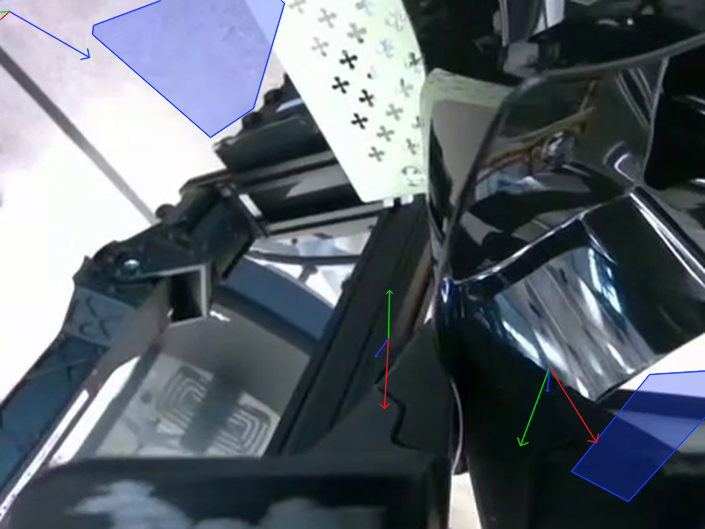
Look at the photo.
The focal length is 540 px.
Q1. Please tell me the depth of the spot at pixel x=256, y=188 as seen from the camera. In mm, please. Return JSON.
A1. {"answer_mm": 487}

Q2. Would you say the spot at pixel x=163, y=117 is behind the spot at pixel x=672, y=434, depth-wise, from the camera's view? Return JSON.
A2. {"answer": true}

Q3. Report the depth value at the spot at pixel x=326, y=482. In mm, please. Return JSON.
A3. {"answer_mm": 35}

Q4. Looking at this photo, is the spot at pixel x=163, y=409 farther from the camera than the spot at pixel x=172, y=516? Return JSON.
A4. {"answer": true}

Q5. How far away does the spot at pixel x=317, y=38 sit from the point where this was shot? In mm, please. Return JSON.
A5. {"answer_mm": 195}

